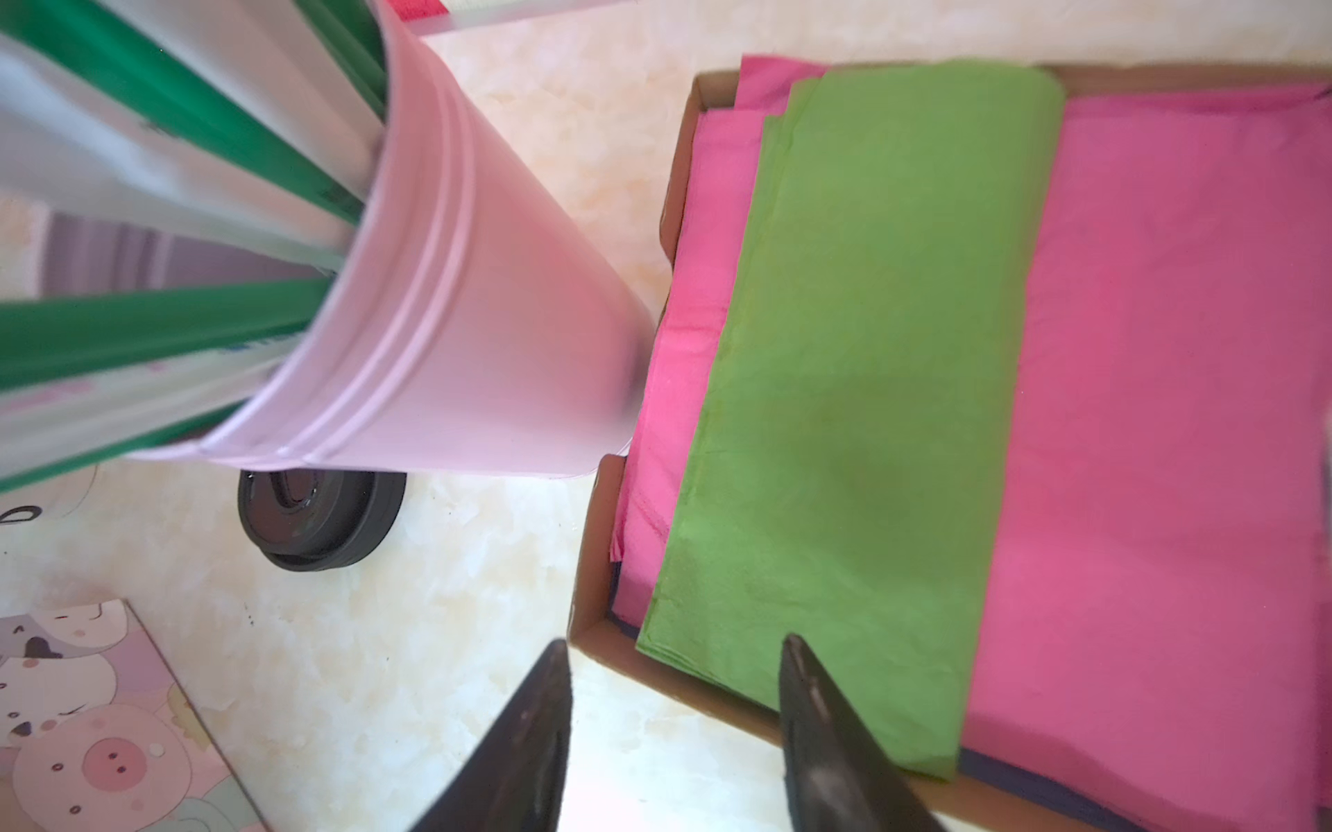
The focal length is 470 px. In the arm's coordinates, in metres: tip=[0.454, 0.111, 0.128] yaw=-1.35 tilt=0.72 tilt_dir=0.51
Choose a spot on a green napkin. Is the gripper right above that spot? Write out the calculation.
Green napkin: at (843, 487)
Spot straight below the gripper: (716, 610)
Error right in the picture ≈ 0.042 m
Error up in the picture ≈ 0.037 m
Picture right, in the arm's axes = (cos(yaw), sin(yaw)) = (cos(-1.35), sin(-1.35)) = (0.219, -0.976)
Picture up, in the arm's axes = (-sin(yaw), cos(yaw)) = (0.976, 0.219)
Move = error right · picture right + error up · picture up = 0.042 · (0.219, -0.976) + 0.037 · (0.976, 0.219) = (0.045, -0.033) m
New position = tip + move = (0.454, 0.111) + (0.045, -0.033) = (0.499, 0.078) m
Distance to move = √(0.045² + (-0.033)²) = 0.056 m
Lined up (within 0.02 m)? 0.056 ≥ 0.02, so no
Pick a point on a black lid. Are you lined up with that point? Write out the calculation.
Black lid: at (316, 518)
Spot straight below the gripper: (716, 610)
Error right in the picture ≈ -0.201 m
Error up in the picture ≈ 0.026 m
Picture right, in the arm's axes = (cos(yaw), sin(yaw)) = (cos(-1.35), sin(-1.35)) = (0.219, -0.976)
Picture up, in the arm's axes = (-sin(yaw), cos(yaw)) = (0.976, 0.219)
Move = error right · picture right + error up · picture up = -0.201 · (0.219, -0.976) + 0.026 · (0.976, 0.219) = (-0.019, 0.202) m
New position = tip + move = (0.454, 0.111) + (-0.019, 0.202) = (0.435, 0.313) m
Distance to move = √((-0.019)² + 0.202²) = 0.203 m
Lined up (within 0.02 m)? 0.203 ≥ 0.02, so no
